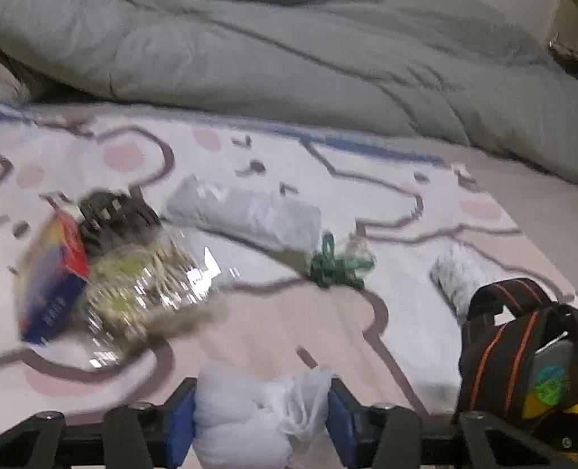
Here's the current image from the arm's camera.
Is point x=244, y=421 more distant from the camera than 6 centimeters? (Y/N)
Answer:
Y.
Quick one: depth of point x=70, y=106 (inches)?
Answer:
23.5 inches.
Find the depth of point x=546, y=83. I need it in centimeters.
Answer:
100.2 centimeters.
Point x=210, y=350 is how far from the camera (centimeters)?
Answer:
25.8 centimeters.
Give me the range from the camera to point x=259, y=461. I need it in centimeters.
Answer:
11.9 centimeters.
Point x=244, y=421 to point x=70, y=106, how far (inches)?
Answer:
25.3 inches.
